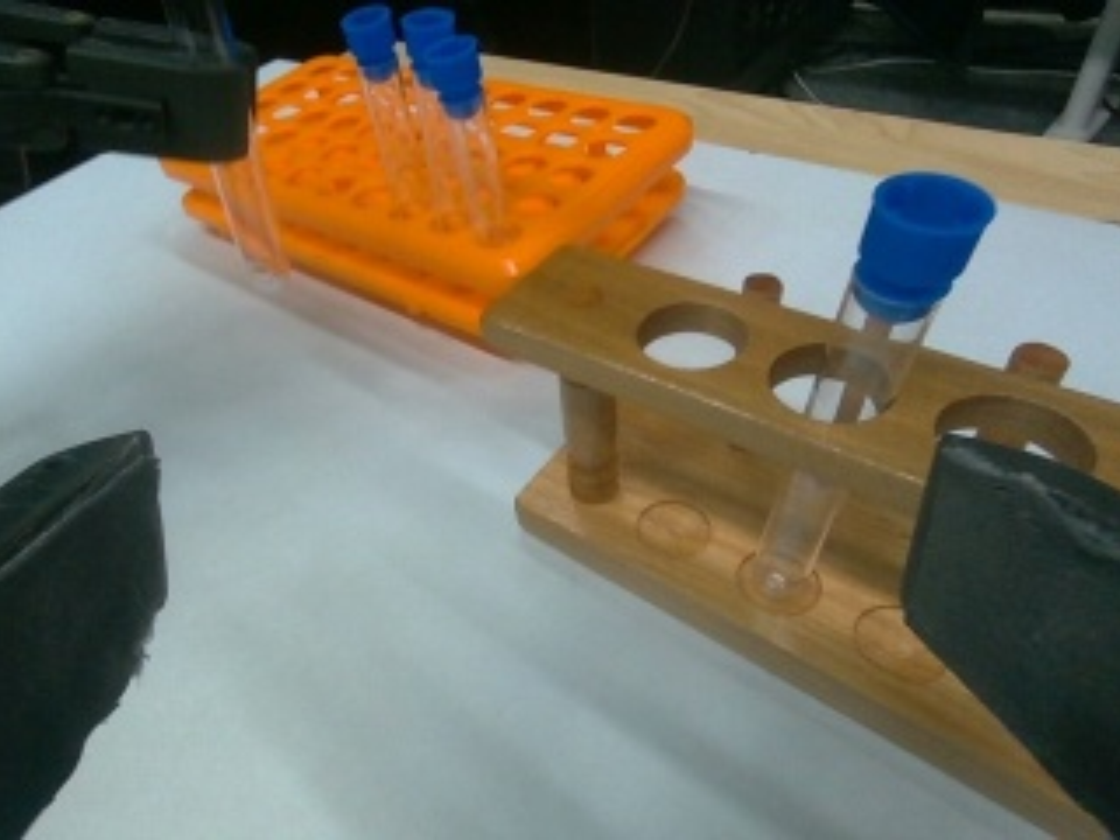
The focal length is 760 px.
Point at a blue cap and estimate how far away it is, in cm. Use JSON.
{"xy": [932, 208], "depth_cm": 11.5}
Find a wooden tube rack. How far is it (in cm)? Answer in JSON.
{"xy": [649, 498], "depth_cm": 21.9}
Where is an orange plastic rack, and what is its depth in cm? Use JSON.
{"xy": [593, 148], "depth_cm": 30.8}
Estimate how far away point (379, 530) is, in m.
0.250
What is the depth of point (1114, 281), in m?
0.265
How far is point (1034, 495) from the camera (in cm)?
7.0
